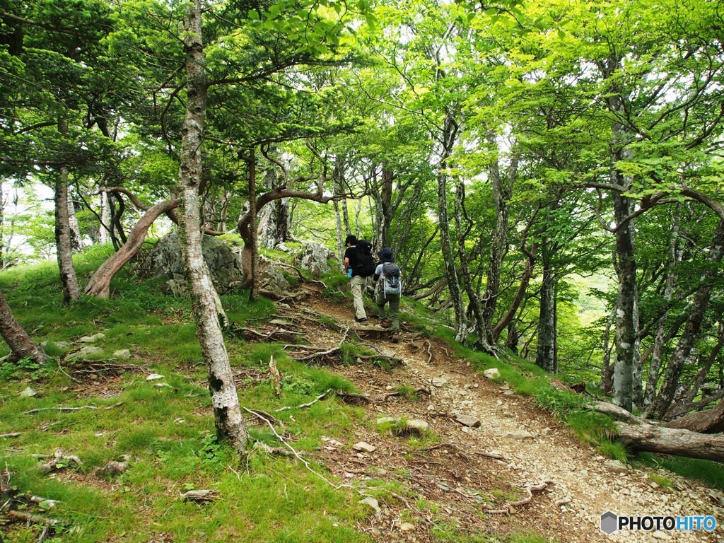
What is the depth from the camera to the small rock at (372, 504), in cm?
392.8
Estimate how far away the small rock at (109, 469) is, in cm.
378.9
